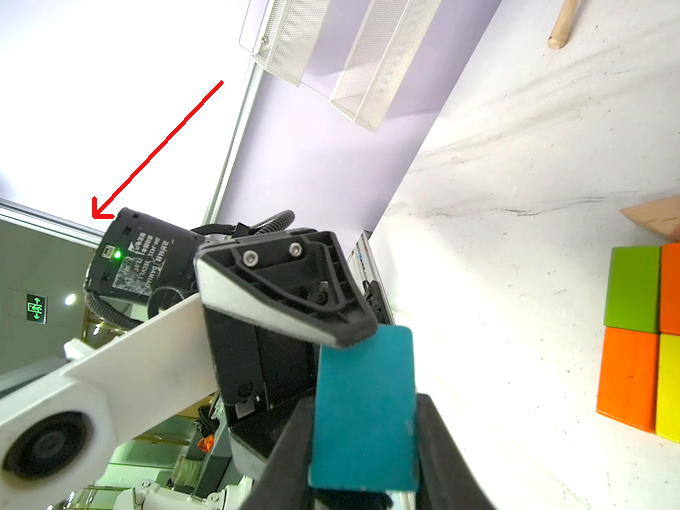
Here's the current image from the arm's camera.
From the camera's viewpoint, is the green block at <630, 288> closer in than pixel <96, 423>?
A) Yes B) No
B

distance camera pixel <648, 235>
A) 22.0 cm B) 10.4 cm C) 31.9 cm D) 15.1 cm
A

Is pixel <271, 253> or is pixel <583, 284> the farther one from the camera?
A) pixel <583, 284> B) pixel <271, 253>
A

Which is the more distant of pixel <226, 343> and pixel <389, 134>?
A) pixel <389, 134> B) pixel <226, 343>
A

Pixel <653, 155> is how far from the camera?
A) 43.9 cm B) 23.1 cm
B

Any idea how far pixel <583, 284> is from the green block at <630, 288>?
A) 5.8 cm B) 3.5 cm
A

